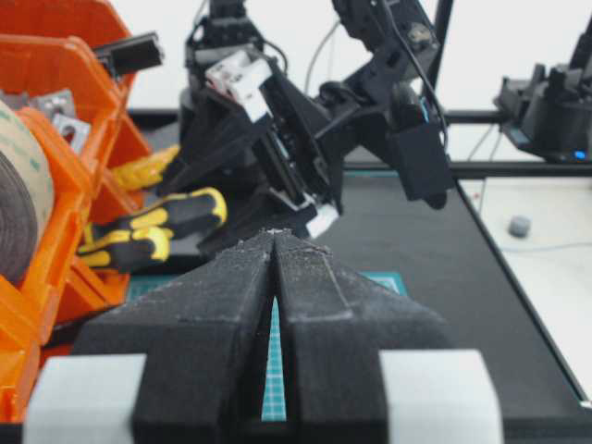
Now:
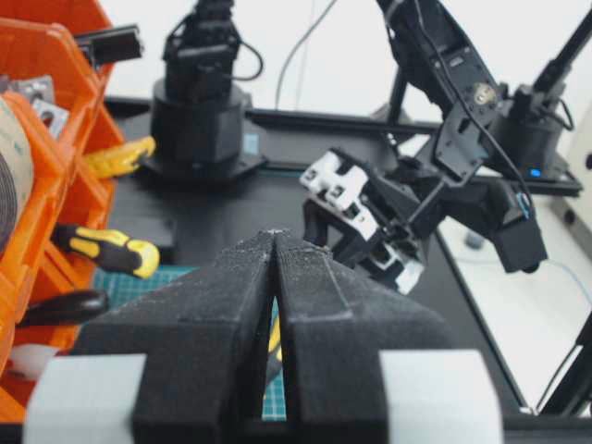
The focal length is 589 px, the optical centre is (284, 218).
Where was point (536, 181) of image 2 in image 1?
[580, 164]
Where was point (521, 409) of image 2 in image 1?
[581, 403]
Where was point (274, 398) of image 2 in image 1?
hidden
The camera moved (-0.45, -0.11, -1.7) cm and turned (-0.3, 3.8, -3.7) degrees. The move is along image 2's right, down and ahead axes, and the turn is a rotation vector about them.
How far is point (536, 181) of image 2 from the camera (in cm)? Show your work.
Match in image 1: (580, 164)
Lens distortion: small
Corrected for the turn = (580, 164) rotated by (0.3, -3.8, 3.7) degrees = (536, 180)
Shift in y = 180 - 181 = -1 px, too small to triangulate
Depth by eye ≈ 84.3 cm
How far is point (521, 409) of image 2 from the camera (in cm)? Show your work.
Match in image 1: (581, 403)
Lens distortion: small
Corrected for the turn = (581, 403) rotated by (0.3, -3.8, 3.7) degrees = (521, 411)
Shift in y = 411 - 409 = 2 px, too small to triangulate
Depth by eye ≈ 51.3 cm
